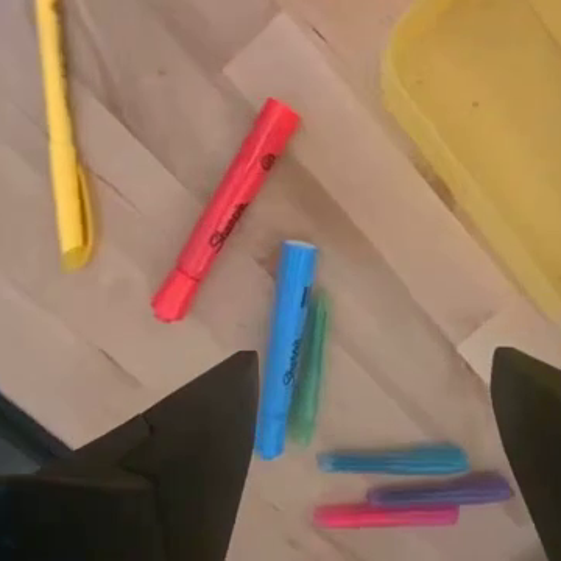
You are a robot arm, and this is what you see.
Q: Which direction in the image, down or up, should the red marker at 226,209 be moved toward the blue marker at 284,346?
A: Down
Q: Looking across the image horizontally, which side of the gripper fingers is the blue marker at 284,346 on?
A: Left
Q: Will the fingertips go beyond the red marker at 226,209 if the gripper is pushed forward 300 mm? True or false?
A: True
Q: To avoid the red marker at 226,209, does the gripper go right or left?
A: Right
